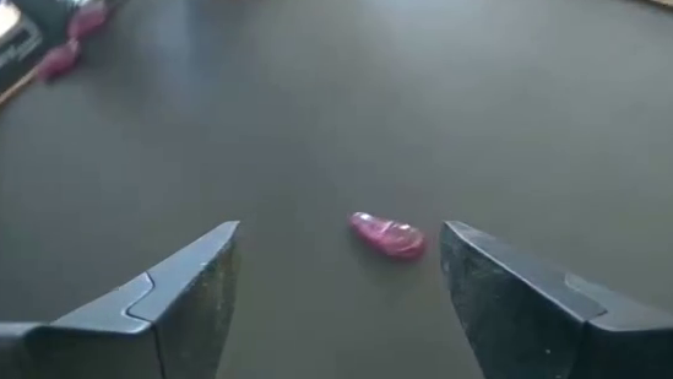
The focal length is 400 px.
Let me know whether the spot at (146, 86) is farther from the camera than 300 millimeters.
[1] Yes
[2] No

1

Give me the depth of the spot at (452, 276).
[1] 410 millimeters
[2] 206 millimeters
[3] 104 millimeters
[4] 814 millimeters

3

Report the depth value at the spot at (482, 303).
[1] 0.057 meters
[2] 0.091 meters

2

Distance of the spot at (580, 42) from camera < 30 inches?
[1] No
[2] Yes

2

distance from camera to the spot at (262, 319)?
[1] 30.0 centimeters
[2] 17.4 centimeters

1

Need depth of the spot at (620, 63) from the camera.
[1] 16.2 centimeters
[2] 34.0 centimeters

2

